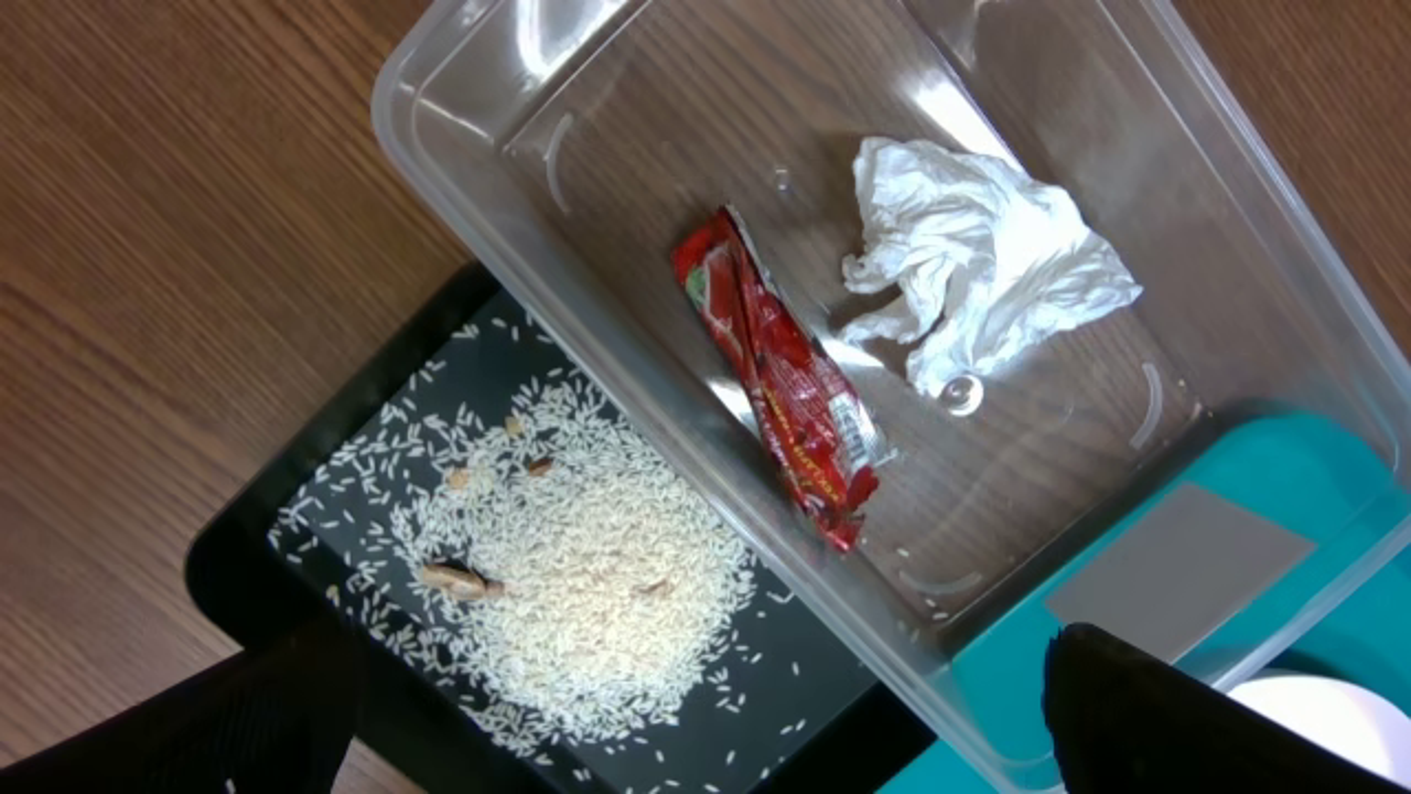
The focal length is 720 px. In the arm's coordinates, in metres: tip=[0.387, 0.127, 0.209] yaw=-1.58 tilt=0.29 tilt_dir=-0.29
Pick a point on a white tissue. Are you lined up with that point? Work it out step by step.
White tissue: at (993, 254)
Where the gripper would land: (673, 435)
Offset right in the picture ≈ 0.110 m
Offset up in the picture ≈ 0.056 m
Picture right, in the arm's axes = (cos(yaw), sin(yaw)) = (cos(-1.58), sin(-1.58)) = (-0.009, -1.000)
Picture up, in the arm's axes = (-sin(yaw), cos(yaw)) = (1.000, -0.009)
Move = offset right · picture right + offset up · picture up = 0.110 · (-0.009, -1.000) + 0.056 · (1.000, -0.009) = (0.055, -0.111) m
New position = tip + move = (0.387, 0.127) + (0.055, -0.111) = (0.442, 0.016) m
Length of the move = √(0.055² + (-0.111)²) = 0.124 m
Lined up (within 0.02 m)? 0.124 ≥ 0.02, so no
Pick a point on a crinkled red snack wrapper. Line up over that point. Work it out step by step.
Crinkled red snack wrapper: at (821, 437)
Where the gripper would land: (673, 435)
Offset right in the picture ≈ 0.062 m
Offset up in the picture ≈ -0.017 m
Picture right, in the arm's axes = (cos(yaw), sin(yaw)) = (cos(-1.58), sin(-1.58)) = (-0.009, -1.000)
Picture up, in the arm's axes = (-sin(yaw), cos(yaw)) = (1.000, -0.009)
Move = offset right · picture right + offset up · picture up = 0.062 · (-0.009, -1.000) + (-0.017) · (1.000, -0.009) = (-0.018, -0.062) m
New position = tip + move = (0.387, 0.127) + (-0.018, -0.062) = (0.369, 0.065) m
Length of the move = √((-0.018)² + (-0.062)²) = 0.065 m
Lined up to begin with (within 0.02 m)? 0.065 ≥ 0.02, so no
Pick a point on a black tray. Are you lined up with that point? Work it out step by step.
Black tray: at (256, 594)
Where the gripper would land: (673, 435)
Offset right in the picture ≈ -0.170 m
Offset up in the picture ≈ -0.085 m
Picture right, in the arm's axes = (cos(yaw), sin(yaw)) = (cos(-1.58), sin(-1.58)) = (-0.009, -1.000)
Picture up, in the arm's axes = (-sin(yaw), cos(yaw)) = (1.000, -0.009)
Move = offset right · picture right + offset up · picture up = -0.170 · (-0.009, -1.000) + (-0.085) · (1.000, -0.009) = (-0.083, 0.171) m
New position = tip + move = (0.387, 0.127) + (-0.083, 0.171) = (0.304, 0.298) m
Length of the move = √((-0.083)² + 0.171²) = 0.190 m
Lined up (within 0.02 m)? 0.190 ≥ 0.02, so no
